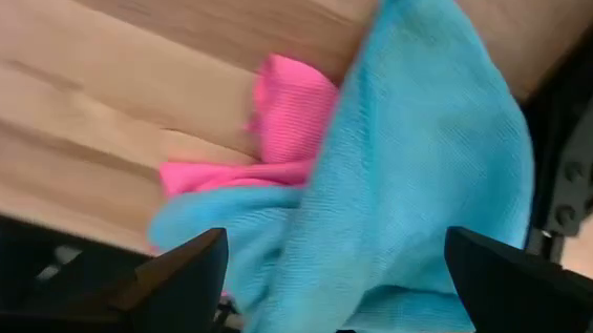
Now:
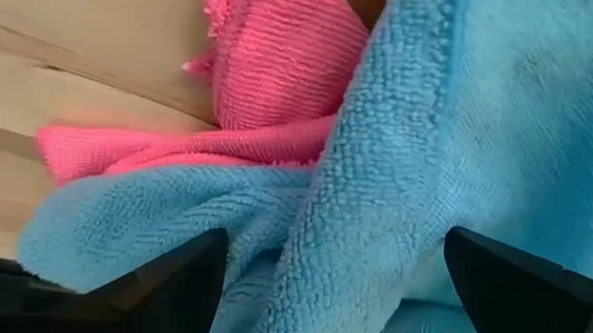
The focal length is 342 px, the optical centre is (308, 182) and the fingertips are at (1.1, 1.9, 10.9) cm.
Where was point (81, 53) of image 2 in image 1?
[186, 120]
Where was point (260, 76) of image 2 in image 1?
[285, 132]
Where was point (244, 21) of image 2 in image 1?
[273, 102]
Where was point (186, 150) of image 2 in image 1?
[243, 176]
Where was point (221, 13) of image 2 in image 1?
[260, 98]
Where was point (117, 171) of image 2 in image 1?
[203, 189]
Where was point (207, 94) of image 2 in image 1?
[255, 142]
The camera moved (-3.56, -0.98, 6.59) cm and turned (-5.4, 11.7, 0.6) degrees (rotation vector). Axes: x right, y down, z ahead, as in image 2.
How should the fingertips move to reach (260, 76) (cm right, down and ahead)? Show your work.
Same point in image 1: (285, 132)
Lens distortion: small
With the camera's turn undone = (285, 132) rotated by (5.4, -11.7, -0.6) degrees = (211, 97)
Parallax in x = 211 - 260 = -49 px
Pixels from centre = 211 - 308 = -97 px
Depth = (focal length * move right - pixels from centre * move ahead) / parallax = (342 * (-3.56) - (-97) * 6.59) / (-49) = (-1217.52 - (-639.23)) / (-49) = -578.29 / (-49) = 11.8 cm
Right of the camera = (x - centre x) * depth / focal length = (260 - 308) * 11.8 / 342 = -1.7 cm
Down from the camera = (y - centre y) * depth / focal length = (76 - 182) * 11.8 / 342 = -3.7 cm
From the fingertips = (right, down, depth) - fingertips = (-1.7, -3.7, 11.8) - (1.1, 1.9, 10.9) = (-2.8, -5.6, 0.9) cm
Is that point where the fingertips would close? no
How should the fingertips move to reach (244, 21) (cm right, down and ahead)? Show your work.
Same point in image 1: (273, 102)
Lens distortion: small
With the camera's turn undone = (273, 102) rotated by (5.4, -11.7, -0.6) degrees = (197, 63)
Parallax in x = 197 - 244 = -47 px
Pixels from centre = 197 - 308 = -111 px
Depth = (focal length * move right - pixels from centre * move ahead) / parallax = (342 * (-3.56) - (-111) * 6.59) / (-47) = (-1217.52 - (-731.49)) / (-47) = -486.03 / (-47) = 10.3 cm
Right of the camera = (x - centre x) * depth / focal length = (244 - 308) * 10.3 / 342 = -1.9 cm
Down from the camera = (y - centre y) * depth / focal length = (21 - 182) * 10.3 / 342 = -4.8 cm
From the fingertips = (right, down, depth) - fingertips = (-1.9, -4.8, 10.3) - (1.1, 1.9, 10.9) = (-3.0, -6.7, -0.6) cm
Is that point where the fingertips would close? no
